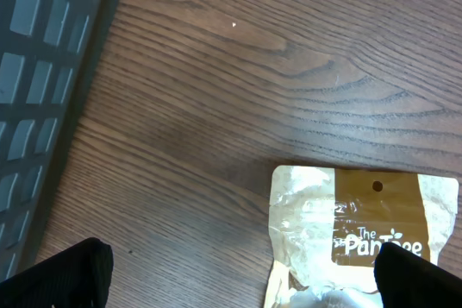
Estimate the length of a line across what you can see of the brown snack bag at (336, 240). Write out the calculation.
True size ≈ 13.0 cm
Edge pixels: (269, 237), (442, 246)
Size in the image = √((442 − 269)² + (246 − 237)²) = 173 px
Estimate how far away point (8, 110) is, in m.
0.149
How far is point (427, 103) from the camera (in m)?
0.217
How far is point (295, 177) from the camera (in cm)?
19.1
